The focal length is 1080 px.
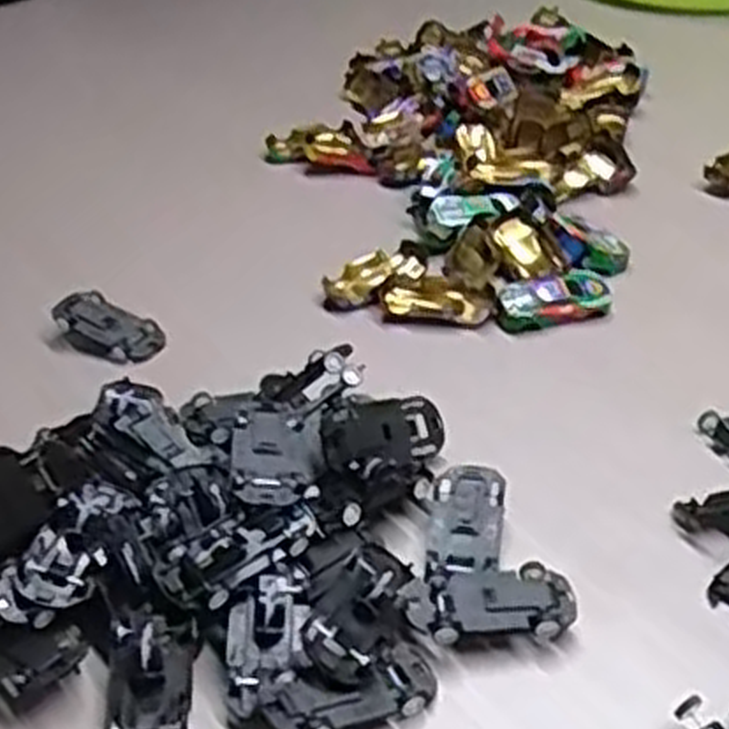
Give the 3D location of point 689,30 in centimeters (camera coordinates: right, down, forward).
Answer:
(27.3, -28.0, 90.1)

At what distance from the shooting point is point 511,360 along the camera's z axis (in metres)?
0.57

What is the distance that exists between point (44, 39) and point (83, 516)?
0.90 m

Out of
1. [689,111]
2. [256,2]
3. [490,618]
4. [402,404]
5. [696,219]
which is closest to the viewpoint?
[490,618]

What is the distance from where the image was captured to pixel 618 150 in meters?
0.72

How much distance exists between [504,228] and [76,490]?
1.032ft

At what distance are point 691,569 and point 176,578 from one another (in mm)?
208

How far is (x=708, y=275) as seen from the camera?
2.065 ft

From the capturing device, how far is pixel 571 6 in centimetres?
95.0

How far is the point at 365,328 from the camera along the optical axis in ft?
1.99

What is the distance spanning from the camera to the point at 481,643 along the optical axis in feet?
1.34

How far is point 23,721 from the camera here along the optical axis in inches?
15.62

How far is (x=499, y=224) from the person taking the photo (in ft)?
2.13

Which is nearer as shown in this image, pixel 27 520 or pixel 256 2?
pixel 27 520

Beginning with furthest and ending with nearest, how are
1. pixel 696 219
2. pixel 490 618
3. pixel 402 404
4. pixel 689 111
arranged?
pixel 689 111 > pixel 696 219 > pixel 402 404 > pixel 490 618

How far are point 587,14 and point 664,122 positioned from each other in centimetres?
19.0

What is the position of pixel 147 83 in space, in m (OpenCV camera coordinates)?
(-0.258, -0.334, 1.282)

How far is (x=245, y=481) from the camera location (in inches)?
17.25

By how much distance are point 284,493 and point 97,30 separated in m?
0.94

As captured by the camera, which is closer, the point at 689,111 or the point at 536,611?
the point at 536,611

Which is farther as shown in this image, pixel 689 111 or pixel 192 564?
pixel 689 111

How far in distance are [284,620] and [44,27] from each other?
0.96 m

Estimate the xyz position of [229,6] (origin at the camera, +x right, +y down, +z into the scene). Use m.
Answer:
(-0.156, -0.414, 1.246)
